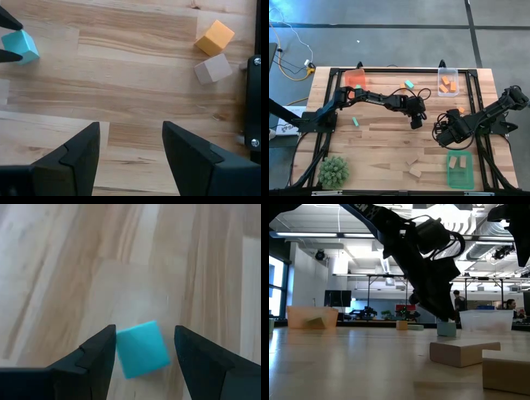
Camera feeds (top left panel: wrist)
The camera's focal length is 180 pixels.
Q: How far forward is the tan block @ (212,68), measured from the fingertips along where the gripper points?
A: 130 millimeters
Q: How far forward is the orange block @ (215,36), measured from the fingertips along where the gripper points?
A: 148 millimeters
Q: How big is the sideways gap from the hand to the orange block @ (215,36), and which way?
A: right: 120 millimeters
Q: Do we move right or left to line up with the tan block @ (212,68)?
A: right
